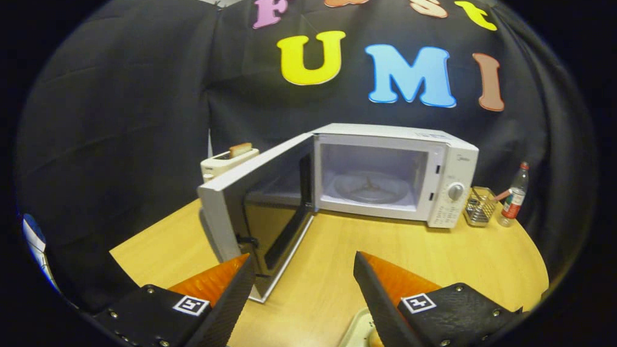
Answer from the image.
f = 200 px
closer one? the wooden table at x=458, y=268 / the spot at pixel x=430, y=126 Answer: the wooden table at x=458, y=268
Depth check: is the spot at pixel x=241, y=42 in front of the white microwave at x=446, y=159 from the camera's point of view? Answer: no
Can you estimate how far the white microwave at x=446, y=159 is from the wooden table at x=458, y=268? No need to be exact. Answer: 26 centimeters
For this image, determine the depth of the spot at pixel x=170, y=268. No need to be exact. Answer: 32 centimeters
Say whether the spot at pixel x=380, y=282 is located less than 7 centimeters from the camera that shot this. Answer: no
